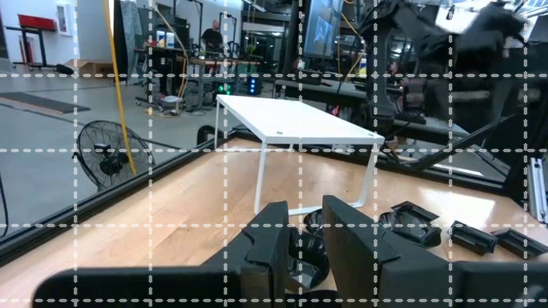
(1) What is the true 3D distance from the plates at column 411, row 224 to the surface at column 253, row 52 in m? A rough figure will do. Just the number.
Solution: 4.4
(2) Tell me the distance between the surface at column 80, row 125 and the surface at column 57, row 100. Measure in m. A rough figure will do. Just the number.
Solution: 1.2
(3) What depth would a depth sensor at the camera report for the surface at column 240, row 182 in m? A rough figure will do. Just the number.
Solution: 0.5
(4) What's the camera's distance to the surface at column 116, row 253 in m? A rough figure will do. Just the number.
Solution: 0.3
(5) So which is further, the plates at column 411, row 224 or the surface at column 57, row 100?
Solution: surface at column 57, row 100
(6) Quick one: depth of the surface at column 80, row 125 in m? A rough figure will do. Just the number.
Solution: 3.2
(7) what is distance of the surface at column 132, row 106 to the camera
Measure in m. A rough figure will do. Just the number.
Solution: 4.2
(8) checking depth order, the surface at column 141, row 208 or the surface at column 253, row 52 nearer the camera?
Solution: surface at column 141, row 208
